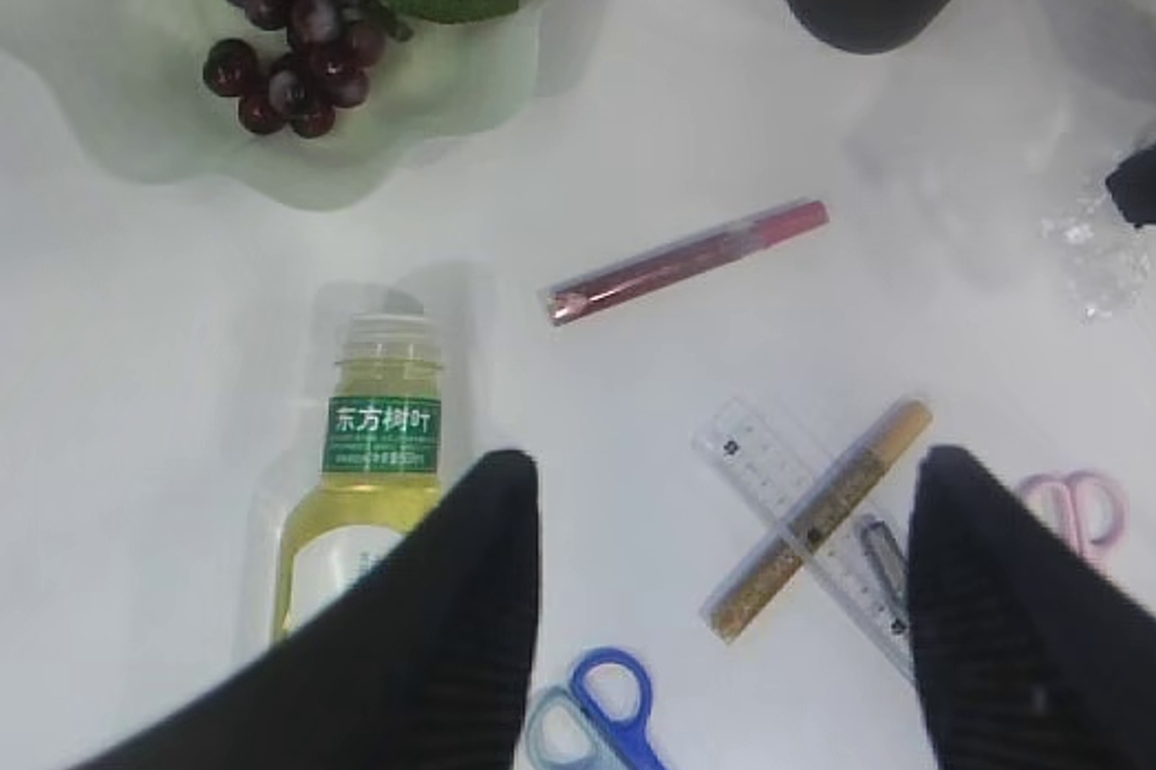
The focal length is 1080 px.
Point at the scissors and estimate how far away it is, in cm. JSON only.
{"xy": [621, 760], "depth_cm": 42.6}
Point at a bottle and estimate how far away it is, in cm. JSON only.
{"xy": [376, 493], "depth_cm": 38.5}
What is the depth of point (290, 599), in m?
0.37
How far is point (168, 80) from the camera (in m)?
0.45
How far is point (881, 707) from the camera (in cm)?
45.6
